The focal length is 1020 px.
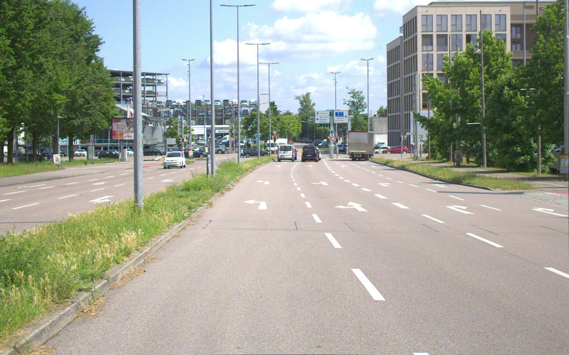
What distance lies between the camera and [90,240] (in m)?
13.8

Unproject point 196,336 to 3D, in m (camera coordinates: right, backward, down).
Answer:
(-0.70, -8.26, 1.31)

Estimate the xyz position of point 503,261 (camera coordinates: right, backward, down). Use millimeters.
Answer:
(3264, -14990, 1292)

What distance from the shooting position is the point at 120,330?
333 inches

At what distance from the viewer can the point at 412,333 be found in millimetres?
8685

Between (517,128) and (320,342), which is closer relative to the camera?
(320,342)

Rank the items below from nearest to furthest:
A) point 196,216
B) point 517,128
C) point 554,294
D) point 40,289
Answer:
point 40,289
point 554,294
point 196,216
point 517,128

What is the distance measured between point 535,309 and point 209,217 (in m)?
14.2

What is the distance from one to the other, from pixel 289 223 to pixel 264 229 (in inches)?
76.6

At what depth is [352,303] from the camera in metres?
10.3

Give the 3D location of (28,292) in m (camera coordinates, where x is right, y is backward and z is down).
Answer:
(-2.20, -8.77, 1.02)

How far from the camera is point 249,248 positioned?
1616 centimetres

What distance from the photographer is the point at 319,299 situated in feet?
35.1

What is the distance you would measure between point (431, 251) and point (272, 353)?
9116 mm

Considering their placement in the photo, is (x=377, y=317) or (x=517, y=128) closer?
(x=377, y=317)

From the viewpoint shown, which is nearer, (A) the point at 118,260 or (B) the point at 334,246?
(A) the point at 118,260

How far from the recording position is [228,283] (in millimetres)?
11780

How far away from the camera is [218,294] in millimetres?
10724

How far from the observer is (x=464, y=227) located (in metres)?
22.1

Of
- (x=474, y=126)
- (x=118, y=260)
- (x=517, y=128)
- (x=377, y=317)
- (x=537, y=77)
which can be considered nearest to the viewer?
(x=377, y=317)

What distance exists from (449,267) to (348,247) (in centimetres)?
293

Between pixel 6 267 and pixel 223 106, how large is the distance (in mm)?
38552

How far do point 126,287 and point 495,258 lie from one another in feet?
21.5
